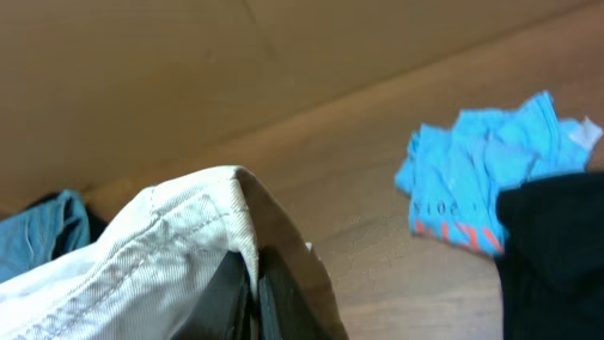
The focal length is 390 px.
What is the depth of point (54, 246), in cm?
73.6
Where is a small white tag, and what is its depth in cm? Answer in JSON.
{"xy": [586, 135], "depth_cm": 50.2}
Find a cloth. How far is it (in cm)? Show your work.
Location: (501, 149)
Opposite edges: (419, 234), (550, 98)
Span in pixels = √((550 - 419)² + (234 - 98)²) = 189 px
Real span ≈ 26.4 cm
Depth = focal length · real span / span in pixels = 390 · 26.4 / 189 = 54.5 cm
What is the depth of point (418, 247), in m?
0.531
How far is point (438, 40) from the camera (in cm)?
67.4
